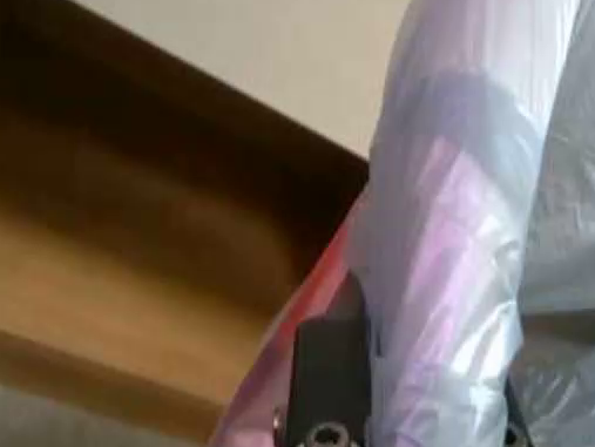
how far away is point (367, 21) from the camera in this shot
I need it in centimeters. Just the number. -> 30.4
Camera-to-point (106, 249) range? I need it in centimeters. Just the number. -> 49.9
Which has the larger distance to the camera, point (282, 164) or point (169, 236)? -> point (282, 164)
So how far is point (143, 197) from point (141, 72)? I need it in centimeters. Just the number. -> 13.5
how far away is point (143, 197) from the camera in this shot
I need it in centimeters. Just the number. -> 55.4
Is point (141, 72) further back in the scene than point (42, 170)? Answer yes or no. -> yes
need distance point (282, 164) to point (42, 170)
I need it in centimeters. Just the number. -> 26.6
